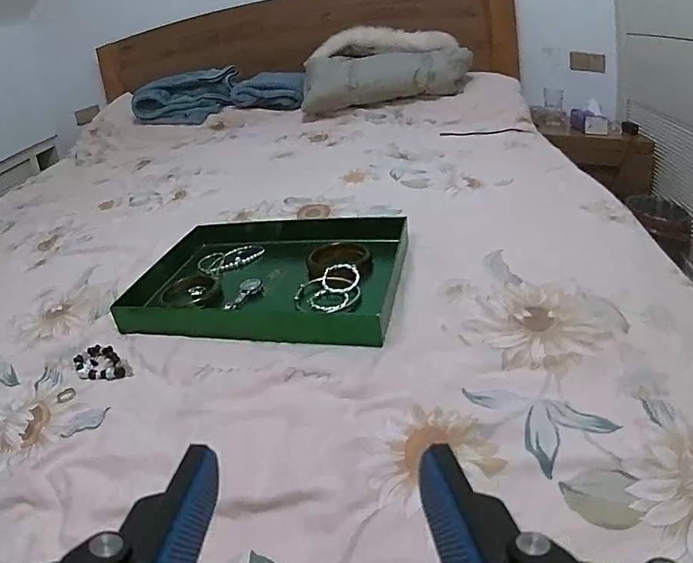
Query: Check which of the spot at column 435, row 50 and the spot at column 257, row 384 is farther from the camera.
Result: spot at column 435, row 50
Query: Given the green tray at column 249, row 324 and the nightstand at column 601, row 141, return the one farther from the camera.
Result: nightstand
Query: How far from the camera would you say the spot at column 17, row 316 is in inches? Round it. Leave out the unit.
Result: 21
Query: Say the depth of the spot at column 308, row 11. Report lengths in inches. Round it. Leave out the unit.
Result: 67
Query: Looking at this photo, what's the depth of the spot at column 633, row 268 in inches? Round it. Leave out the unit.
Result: 19
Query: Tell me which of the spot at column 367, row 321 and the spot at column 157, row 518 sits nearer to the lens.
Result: spot at column 157, row 518
